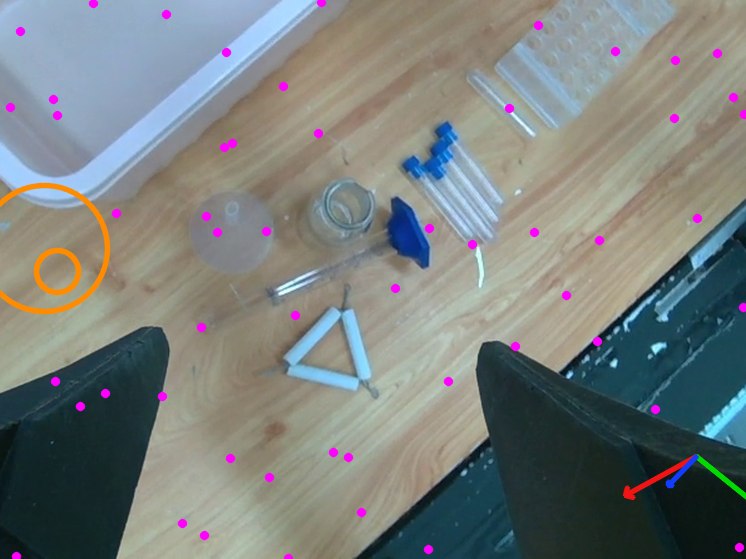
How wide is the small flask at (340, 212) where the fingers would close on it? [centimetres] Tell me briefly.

roughly 4.8 centimetres

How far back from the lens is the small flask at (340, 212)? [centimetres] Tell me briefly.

Its depth is about 34.8 centimetres.

